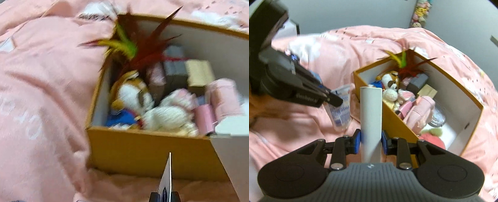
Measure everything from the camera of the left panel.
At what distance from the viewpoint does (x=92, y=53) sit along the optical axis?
0.347 meters

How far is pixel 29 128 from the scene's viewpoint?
20.4 centimetres

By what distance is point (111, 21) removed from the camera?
53.8 cm

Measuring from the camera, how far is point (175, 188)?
0.871 ft

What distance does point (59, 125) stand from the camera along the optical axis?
0.786 feet

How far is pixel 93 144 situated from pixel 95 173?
0.209 ft

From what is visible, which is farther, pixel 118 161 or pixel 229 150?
pixel 118 161

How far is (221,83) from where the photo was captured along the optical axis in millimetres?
280

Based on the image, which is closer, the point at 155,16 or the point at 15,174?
the point at 15,174

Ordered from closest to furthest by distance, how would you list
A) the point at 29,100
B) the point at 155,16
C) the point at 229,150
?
the point at 229,150 < the point at 29,100 < the point at 155,16

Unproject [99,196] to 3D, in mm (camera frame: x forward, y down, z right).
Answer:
(267, 118, -35)

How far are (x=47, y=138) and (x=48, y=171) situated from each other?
32mm

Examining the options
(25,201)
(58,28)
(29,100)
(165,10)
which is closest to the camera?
(25,201)

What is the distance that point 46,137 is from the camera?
215mm

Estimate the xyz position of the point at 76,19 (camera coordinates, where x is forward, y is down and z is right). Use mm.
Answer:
(534, -205, -124)

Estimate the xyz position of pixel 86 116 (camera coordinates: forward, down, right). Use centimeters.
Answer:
(28.8, 2.0, -5.0)

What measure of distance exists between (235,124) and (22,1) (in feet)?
2.021

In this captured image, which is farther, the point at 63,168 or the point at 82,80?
the point at 82,80

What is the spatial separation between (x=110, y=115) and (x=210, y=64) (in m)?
0.217

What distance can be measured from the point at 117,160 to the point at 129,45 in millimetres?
166

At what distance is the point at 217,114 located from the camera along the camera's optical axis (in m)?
0.265

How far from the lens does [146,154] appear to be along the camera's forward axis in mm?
234

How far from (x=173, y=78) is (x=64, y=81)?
0.149 metres
